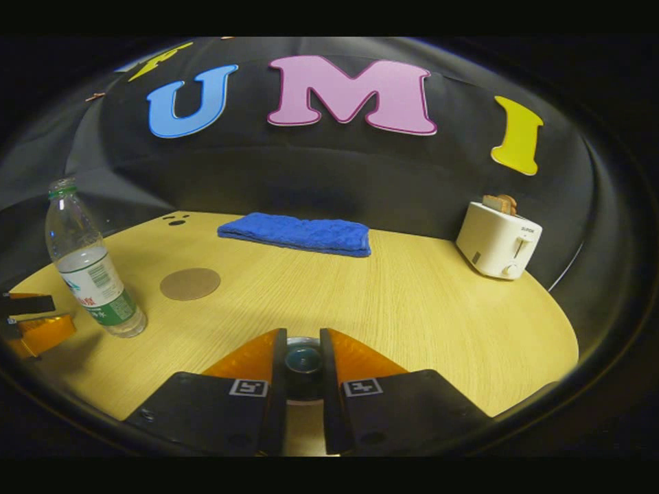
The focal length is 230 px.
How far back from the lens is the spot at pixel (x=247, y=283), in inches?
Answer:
Somewhere near 13.2 inches.
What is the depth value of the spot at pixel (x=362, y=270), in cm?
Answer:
Maybe 41.0 centimeters.
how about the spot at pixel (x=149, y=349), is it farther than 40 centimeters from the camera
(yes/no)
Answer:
no
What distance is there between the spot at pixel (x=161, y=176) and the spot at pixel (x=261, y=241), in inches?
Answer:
roughly 20.0 inches
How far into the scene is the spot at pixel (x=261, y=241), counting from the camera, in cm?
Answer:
50.7 centimeters from the camera.
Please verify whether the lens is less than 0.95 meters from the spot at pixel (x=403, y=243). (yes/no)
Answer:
yes
